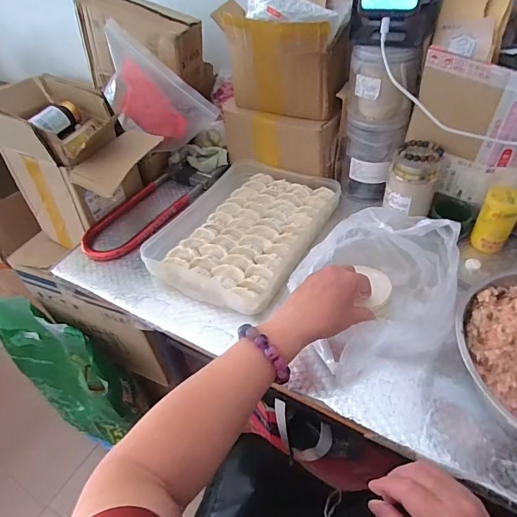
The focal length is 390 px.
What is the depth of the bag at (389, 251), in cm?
47.5
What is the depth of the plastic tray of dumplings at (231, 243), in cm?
63.8
